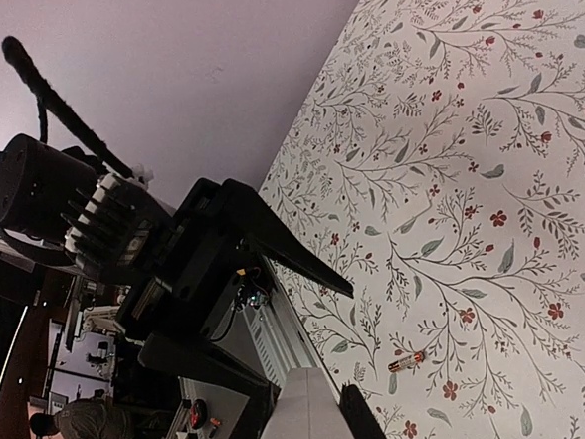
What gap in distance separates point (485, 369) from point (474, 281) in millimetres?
84

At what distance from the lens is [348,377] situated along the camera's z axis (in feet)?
1.26

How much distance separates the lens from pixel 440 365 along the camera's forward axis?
287 mm

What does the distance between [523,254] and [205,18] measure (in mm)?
727

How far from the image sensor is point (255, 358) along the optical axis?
58.9 cm

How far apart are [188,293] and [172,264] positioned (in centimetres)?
1.8

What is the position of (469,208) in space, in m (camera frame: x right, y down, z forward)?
(0.180, -0.012, 0.315)

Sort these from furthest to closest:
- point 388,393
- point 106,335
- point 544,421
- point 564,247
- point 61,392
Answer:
point 106,335 → point 61,392 → point 388,393 → point 564,247 → point 544,421

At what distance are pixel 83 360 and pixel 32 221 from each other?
4286 millimetres

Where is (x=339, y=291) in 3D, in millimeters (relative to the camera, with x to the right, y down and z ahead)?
(25, 38, 177)

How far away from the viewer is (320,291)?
49.1 cm

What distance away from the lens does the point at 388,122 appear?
0.47 meters

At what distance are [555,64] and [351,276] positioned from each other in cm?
35.9

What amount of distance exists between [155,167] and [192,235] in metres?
0.65

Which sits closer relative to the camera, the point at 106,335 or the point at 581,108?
the point at 581,108

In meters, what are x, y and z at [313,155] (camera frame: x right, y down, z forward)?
(0.040, -0.119, 0.627)

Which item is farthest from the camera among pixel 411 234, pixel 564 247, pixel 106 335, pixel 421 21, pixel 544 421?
pixel 106 335

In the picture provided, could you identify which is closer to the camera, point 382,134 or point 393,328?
point 393,328

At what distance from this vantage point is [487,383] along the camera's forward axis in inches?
9.38

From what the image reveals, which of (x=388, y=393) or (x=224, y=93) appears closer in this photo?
(x=388, y=393)

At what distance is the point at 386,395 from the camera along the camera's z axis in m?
0.33

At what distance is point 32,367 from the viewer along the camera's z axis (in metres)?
3.52

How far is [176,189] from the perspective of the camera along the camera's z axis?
0.79 meters
